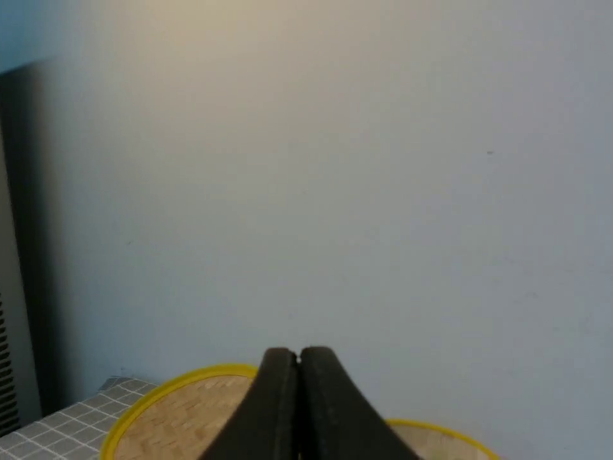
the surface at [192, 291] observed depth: 761 millimetres
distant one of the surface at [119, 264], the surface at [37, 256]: The surface at [37, 256]
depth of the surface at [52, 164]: 900 millimetres
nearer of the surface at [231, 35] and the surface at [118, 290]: The surface at [231, 35]
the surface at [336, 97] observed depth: 575 millimetres
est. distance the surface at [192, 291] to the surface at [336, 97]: 334 millimetres
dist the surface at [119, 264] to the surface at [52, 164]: 204 millimetres
